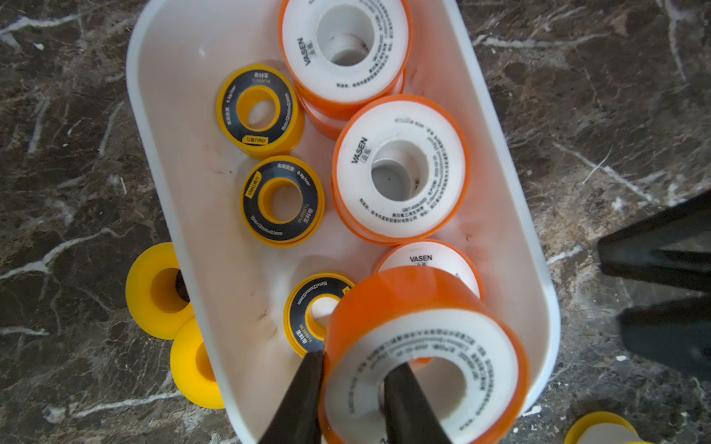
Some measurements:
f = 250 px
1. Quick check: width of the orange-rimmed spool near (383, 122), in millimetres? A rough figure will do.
about 72 millimetres
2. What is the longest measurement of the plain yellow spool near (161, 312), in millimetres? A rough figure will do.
about 54 millimetres
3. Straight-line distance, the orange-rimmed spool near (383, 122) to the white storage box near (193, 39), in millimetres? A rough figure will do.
about 116 millimetres
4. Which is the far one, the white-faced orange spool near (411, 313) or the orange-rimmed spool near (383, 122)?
the orange-rimmed spool
